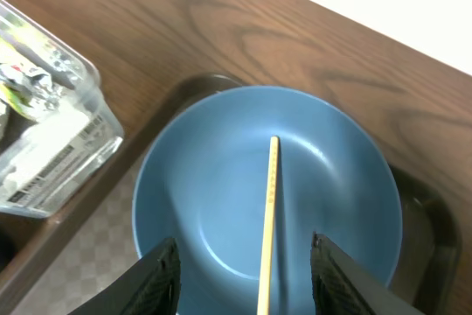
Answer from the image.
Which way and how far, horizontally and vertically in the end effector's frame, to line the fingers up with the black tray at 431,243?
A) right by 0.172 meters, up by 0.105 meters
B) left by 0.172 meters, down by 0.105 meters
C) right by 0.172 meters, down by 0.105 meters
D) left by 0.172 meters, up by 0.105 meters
C
